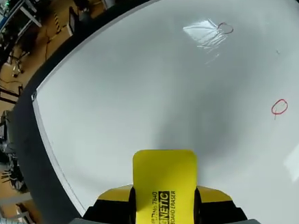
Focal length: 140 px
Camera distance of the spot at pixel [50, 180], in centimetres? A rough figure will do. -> Depth: 20 centimetres.
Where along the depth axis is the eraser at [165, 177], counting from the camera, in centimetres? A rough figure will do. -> About 9 centimetres.
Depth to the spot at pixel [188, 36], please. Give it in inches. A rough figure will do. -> The depth is 8 inches.
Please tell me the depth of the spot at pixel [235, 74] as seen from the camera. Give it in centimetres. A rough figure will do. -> Its depth is about 18 centimetres.
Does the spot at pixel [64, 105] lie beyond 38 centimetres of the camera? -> no
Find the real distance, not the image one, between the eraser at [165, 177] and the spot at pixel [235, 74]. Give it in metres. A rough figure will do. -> Approximately 0.17 metres.
